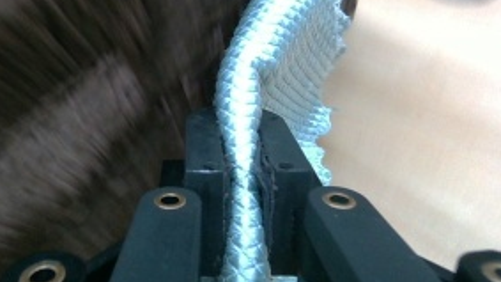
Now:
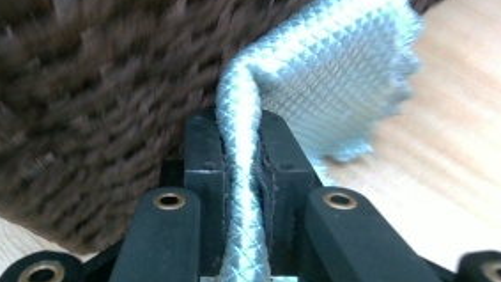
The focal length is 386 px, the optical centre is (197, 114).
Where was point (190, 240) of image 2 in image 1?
on the gripper
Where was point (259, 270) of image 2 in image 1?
moved
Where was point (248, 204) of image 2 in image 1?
moved
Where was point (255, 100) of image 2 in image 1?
moved
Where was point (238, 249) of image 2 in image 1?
moved
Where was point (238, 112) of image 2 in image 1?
moved
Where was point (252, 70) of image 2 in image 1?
moved
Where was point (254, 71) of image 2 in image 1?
moved
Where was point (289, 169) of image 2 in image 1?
on the gripper
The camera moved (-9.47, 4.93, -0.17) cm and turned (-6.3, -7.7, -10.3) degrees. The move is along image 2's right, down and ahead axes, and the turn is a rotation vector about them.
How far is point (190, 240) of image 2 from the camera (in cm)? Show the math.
Same point in image 1: it moves with the camera, so can't triangulate
Depth by eye: about 6.0 cm
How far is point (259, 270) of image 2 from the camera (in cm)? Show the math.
Same point in image 1: it moved, so can't triangulate
Depth by eye: about 7.8 cm
